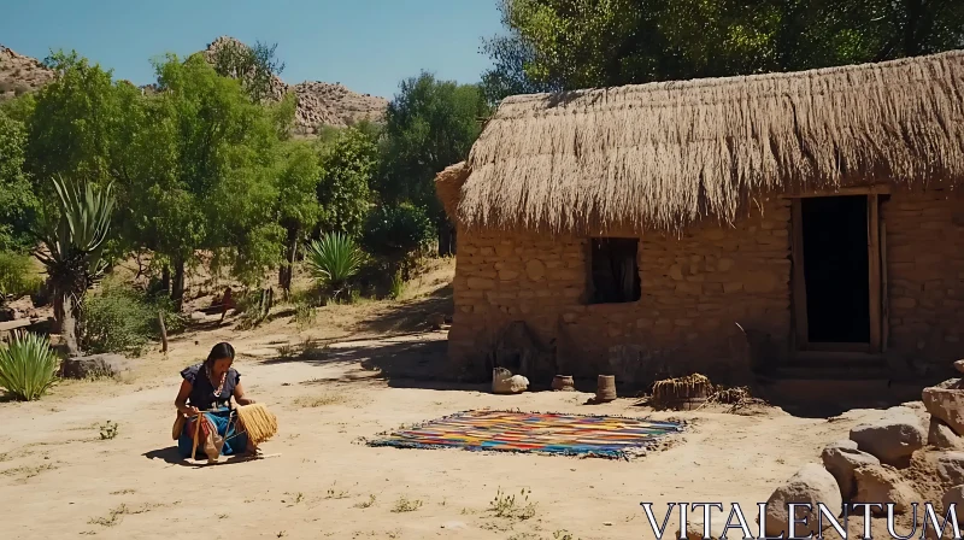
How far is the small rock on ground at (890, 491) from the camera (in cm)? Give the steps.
Edge pixels: (855, 480), (920, 497)
Real size ≈ 33.0 cm
Apparent size = √((920 - 855)² + (497 - 480)²) = 67 px
Focal length ≈ 920 px
Depth = focal length · real size / apparent size = 920 · 33.0 / 67 = 453.1 cm
